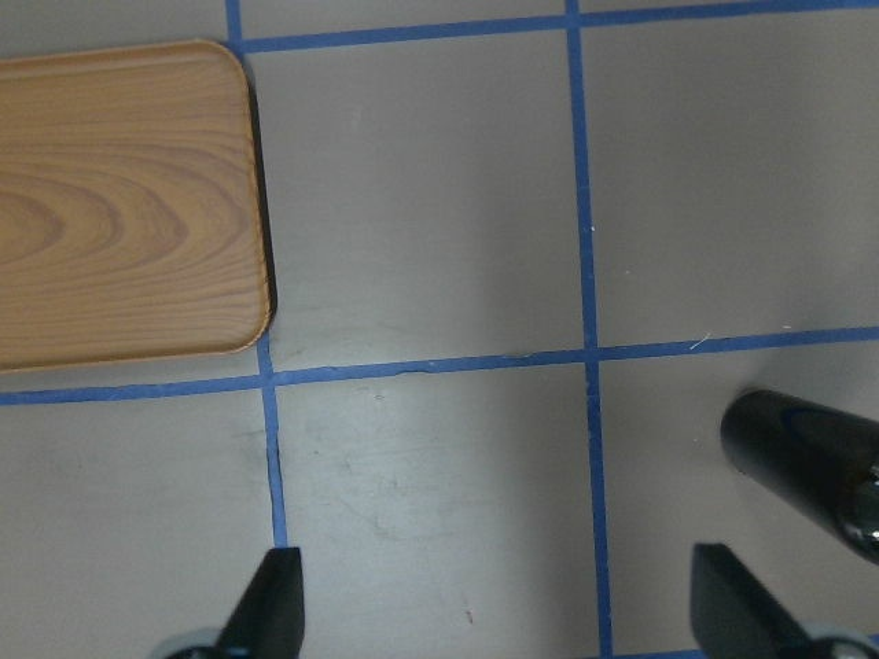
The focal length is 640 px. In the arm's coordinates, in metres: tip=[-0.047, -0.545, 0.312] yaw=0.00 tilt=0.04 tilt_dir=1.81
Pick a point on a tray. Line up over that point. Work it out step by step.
Tray: pixel (135, 247)
Spot straight below the gripper: (464, 381)
Error right in the image ≈ -0.240 m
Error up in the image ≈ 0.100 m
Image right, in the arm's axes = (cos(yaw), sin(yaw)) = (cos(0.00), sin(0.00)) = (1.000, 0.000)
Image up, in the arm's axes = (-sin(yaw), cos(yaw)) = (0.000, 1.000)
Move = error right × image right + error up × image up = -0.240 × (1.000, 0.000) + 0.100 × (0.000, 1.000) = (-0.240, 0.100) m
New position = tip + move = (-0.047, -0.545) + (-0.240, 0.100) = (-0.287, -0.445) m
Length of the move = √((-0.240)² + 0.100²) = 0.260 m
Lined up before moving (within 0.02 m)? 0.260 ≥ 0.02, so no
